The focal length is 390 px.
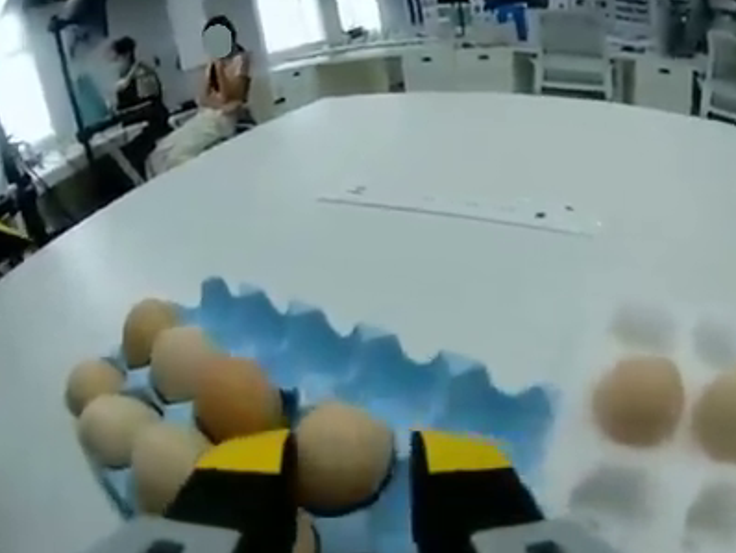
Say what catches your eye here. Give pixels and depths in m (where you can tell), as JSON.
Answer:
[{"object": "brown egg", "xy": [343, 455], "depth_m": 0.124}, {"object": "blue egg tray", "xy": [387, 359], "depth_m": 0.191}, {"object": "white tray", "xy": [683, 507]}]

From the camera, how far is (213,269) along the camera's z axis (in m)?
0.343

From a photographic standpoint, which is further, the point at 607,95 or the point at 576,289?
the point at 607,95

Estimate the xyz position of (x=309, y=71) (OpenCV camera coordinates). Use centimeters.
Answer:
(-46.5, -165.9, 281.0)

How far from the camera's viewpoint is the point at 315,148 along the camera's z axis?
1.996 ft

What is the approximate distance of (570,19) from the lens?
162.7cm

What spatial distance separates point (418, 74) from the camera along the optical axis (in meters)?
2.360

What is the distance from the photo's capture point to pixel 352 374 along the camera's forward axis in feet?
0.621

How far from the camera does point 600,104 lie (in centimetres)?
66.1

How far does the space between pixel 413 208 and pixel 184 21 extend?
456.3 centimetres

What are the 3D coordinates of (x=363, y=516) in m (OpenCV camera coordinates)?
(-0.001, 0.085, 0.118)

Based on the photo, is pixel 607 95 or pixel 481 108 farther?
pixel 607 95

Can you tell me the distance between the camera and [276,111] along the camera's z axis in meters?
3.340

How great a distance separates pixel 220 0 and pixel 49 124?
7.708 ft

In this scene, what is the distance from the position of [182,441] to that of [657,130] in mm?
759

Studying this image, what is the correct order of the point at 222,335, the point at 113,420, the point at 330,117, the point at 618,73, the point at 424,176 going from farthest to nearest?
the point at 618,73
the point at 330,117
the point at 424,176
the point at 222,335
the point at 113,420

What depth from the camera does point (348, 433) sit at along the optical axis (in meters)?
0.130

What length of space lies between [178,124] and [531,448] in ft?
8.496
